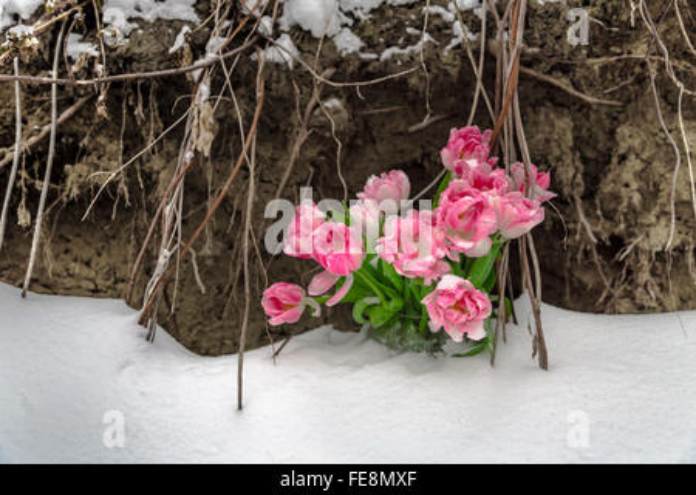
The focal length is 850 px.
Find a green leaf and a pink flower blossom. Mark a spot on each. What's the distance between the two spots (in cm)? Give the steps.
Green leaf: at (483, 268), depth ~ 90.8 cm
Pink flower blossom: at (466, 218), depth ~ 85.0 cm
Offset in the image plane ~ 5.7 cm
Depth offset = 90.8 - 85.0 = 5.8 cm
Total distance = sqrt(offset in the image plane**2 + depth offset**2) = sqrt(5.7**2 + 5.8**2) = 8.1 cm
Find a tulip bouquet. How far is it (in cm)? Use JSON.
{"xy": [416, 251], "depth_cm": 84.7}
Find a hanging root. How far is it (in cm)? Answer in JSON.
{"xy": [50, 166], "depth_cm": 96.2}
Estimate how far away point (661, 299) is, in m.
0.996
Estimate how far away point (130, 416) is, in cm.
84.6
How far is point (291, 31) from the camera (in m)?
0.991
